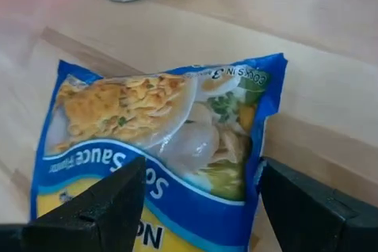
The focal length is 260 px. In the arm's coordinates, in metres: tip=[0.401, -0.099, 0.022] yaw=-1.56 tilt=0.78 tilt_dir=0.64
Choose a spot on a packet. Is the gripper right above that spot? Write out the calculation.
Packet: pixel (158, 136)
Where the gripper would land: (208, 171)
Offset right in the image ~ -0.016 m
Offset up in the image ~ 0.013 m
Image right, in the arm's axes = (cos(yaw), sin(yaw)) = (cos(-1.56), sin(-1.56)) = (0.011, -1.000)
Image up, in the arm's axes = (-sin(yaw), cos(yaw)) = (1.000, 0.011)
Move = offset right * image right + offset up * image up = -0.016 * (0.011, -1.000) + 0.013 * (1.000, 0.011) = (0.013, 0.016) m
Goal = tip + move = (0.401, -0.099) + (0.013, 0.016) = (0.414, -0.083) m
Length of the move = sqrt(0.013**2 + 0.016**2) = 0.021 m
Lined up (within 0.02 m)? 0.021 >= 0.02, so no
